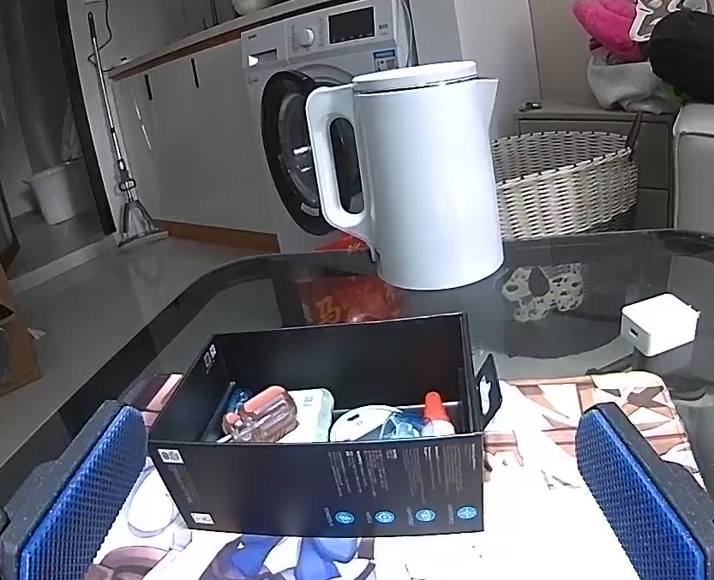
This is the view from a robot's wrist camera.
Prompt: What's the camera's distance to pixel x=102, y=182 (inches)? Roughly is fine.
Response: 94 inches

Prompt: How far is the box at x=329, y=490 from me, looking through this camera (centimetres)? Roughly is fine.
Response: 26 centimetres

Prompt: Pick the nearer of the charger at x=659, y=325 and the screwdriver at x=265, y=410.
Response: the screwdriver

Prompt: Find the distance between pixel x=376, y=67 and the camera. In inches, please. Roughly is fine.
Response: 50 inches

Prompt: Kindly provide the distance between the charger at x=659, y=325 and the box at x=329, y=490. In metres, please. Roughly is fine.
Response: 0.28 metres

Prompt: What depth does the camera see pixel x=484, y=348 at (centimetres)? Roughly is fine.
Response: 43 centimetres

